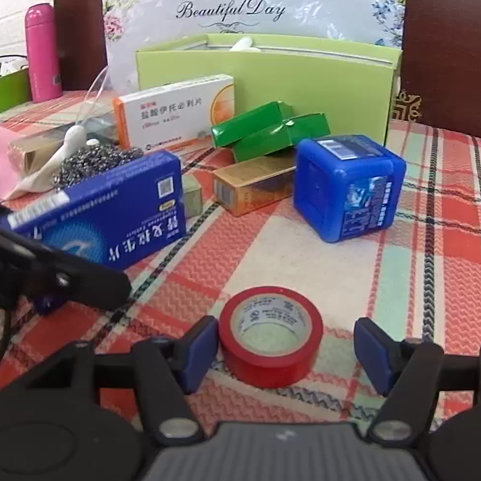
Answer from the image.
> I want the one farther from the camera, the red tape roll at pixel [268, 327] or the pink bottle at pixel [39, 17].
the pink bottle
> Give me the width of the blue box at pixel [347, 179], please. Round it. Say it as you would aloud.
seven centimetres
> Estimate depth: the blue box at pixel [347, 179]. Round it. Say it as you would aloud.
twenty-one centimetres
